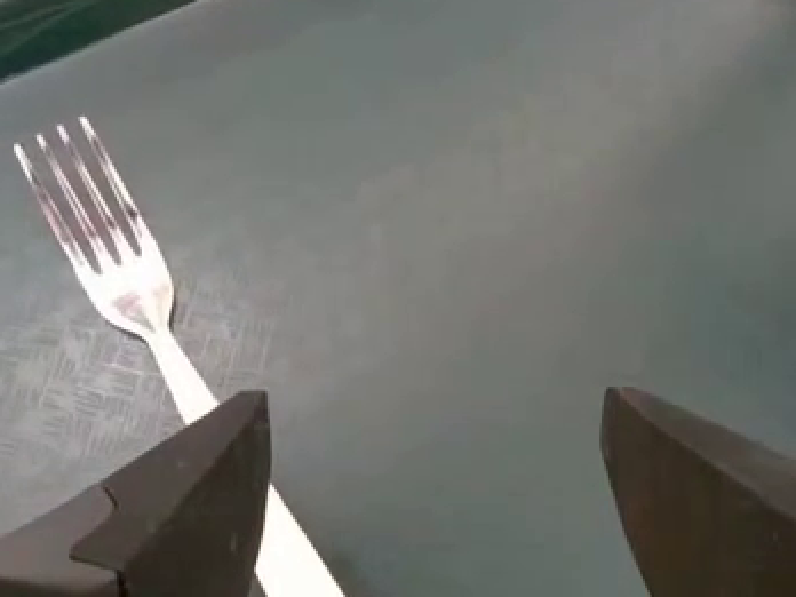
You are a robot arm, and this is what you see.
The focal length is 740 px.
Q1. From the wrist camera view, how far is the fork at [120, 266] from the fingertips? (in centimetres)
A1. around 14.7 cm

